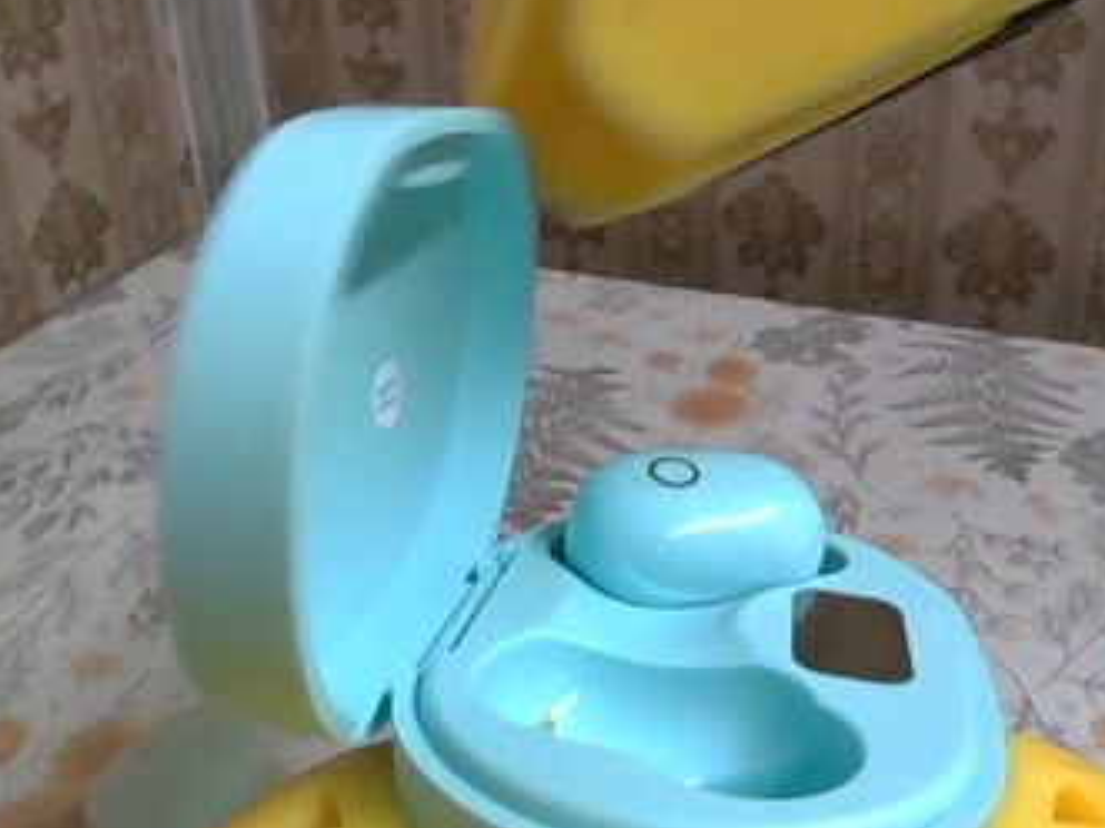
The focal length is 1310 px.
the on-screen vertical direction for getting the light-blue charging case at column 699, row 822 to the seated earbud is up
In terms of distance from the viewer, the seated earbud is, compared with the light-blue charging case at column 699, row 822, farther.
